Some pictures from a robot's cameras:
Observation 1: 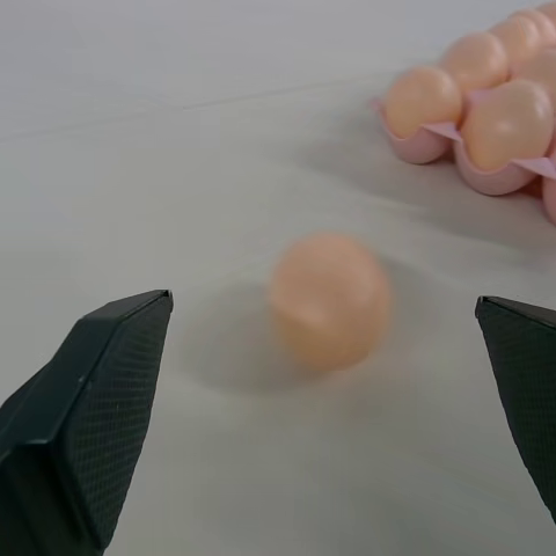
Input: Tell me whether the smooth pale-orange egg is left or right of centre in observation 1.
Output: right
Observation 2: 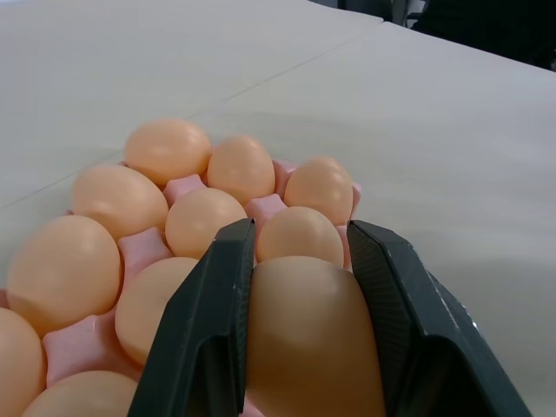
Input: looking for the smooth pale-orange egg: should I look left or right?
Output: left
